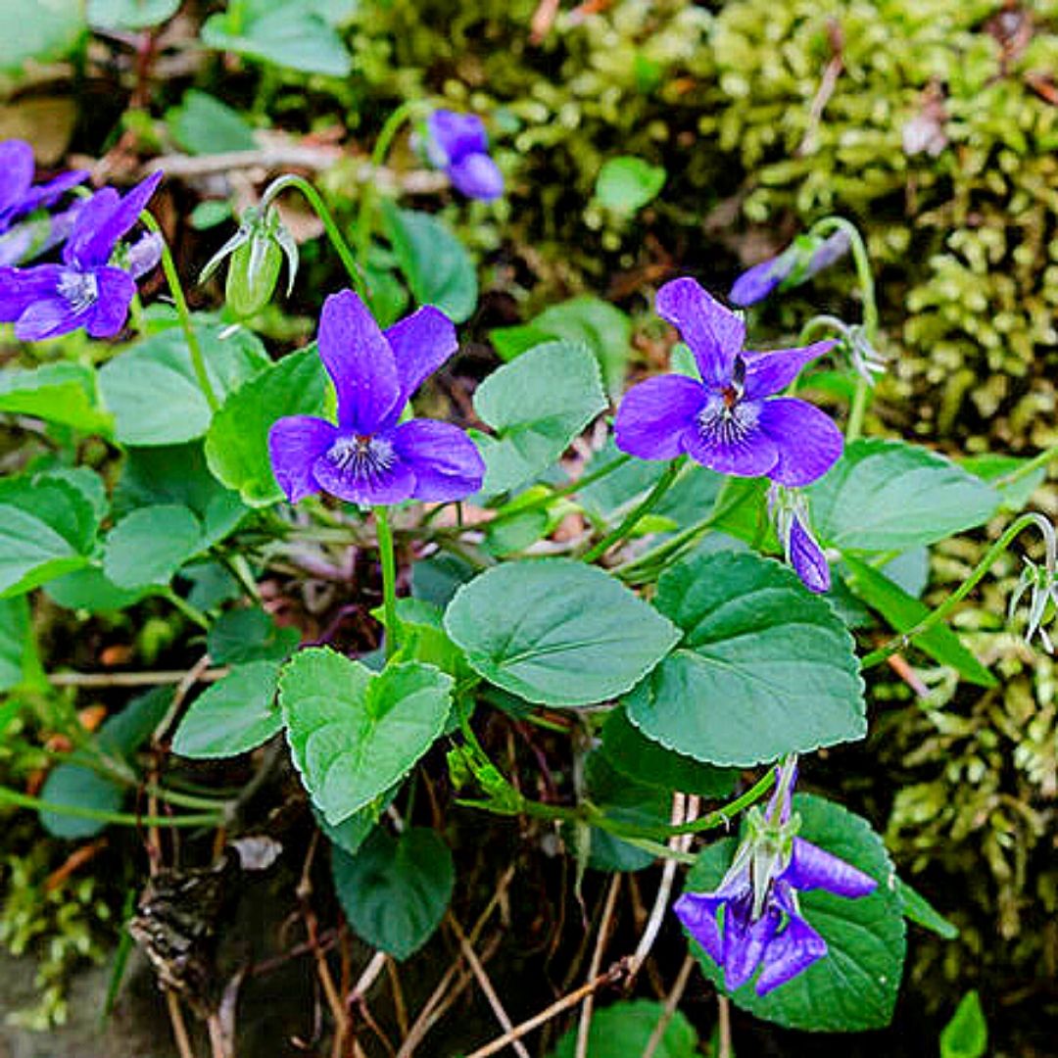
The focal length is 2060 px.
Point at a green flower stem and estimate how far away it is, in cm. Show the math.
Pixel: (869, 310)
Endpoints: (849, 221), (862, 431)
Apparent size = sqrt((862 - 849)^2 + (431 - 221)^2) = 210 px
Actual size: about 2.6 cm
Distance from the camera = focal length * actual size / apparent size = 2060 * 2.6 / 210 = 25.5 cm
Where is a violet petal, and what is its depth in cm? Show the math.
Pixel: (359, 364)
Endpoints: (340, 294), (375, 430)
Apparent size = sqrt((375 - 340)^2 + (430 - 294)^2) = 140 px
Actual size: about 1.4 cm
Distance from the camera = focal length * actual size / apparent size = 2060 * 1.4 / 140 = 20.6 cm
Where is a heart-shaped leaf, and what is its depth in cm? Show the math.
Pixel: (358, 725)
Endpoints: (294, 756), (451, 678)
Apparent size = sqrt((451 - 294)^2 + (756 - 678)^2) = 175 px
Actual size: about 1.7 cm
Distance from the camera = focal length * actual size / apparent size = 2060 * 1.7 / 175 = 20.0 cm
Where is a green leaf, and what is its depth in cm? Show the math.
Pixel: (748, 666)
Endpoints: (655, 603), (864, 732)
Apparent size = sqrt((864 - 655)^2 + (732 - 603)^2) = 246 px
Actual size: about 2.5 cm
Distance from the camera = focal length * actual size / apparent size = 2060 * 2.5 / 246 = 20.9 cm
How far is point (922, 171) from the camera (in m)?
0.30
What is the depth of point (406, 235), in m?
0.31
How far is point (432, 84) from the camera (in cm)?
34.5
